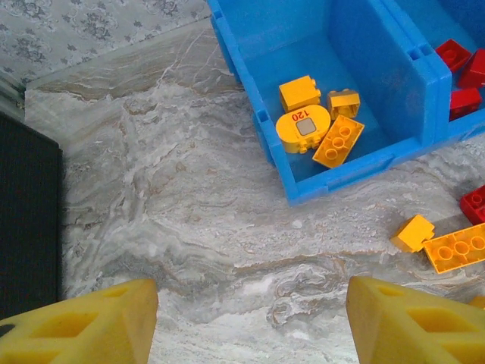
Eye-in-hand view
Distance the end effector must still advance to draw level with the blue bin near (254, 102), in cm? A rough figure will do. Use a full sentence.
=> The approach-axis offset between the TCP and the blue bin near (254, 102) is 21 cm.
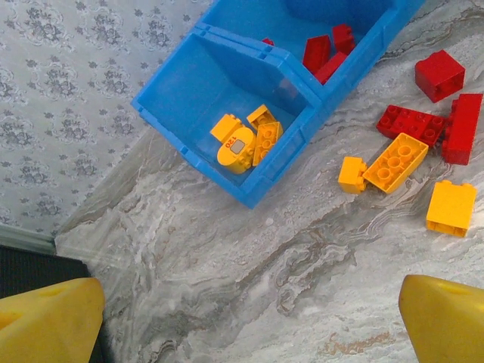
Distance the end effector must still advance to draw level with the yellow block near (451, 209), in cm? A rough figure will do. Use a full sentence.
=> The approach-axis offset between the TCP and the yellow block near (451, 209) is 16 cm.
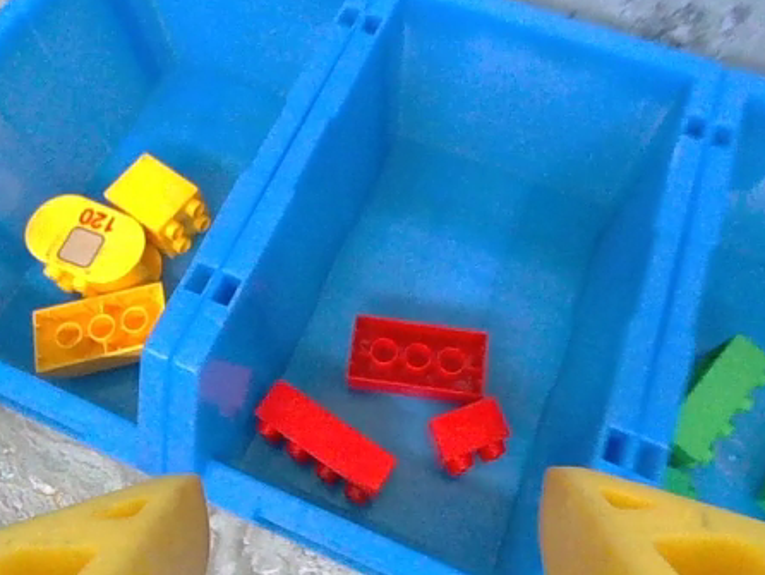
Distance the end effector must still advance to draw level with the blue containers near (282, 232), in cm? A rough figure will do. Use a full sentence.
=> The approach-axis offset between the TCP and the blue containers near (282, 232) is 17 cm.
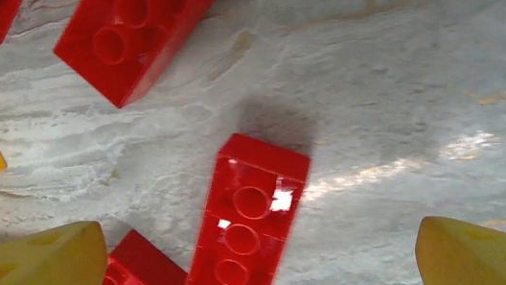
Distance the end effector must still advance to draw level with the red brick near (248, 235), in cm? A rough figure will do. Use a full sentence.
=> The approach-axis offset between the TCP and the red brick near (248, 235) is 3 cm.
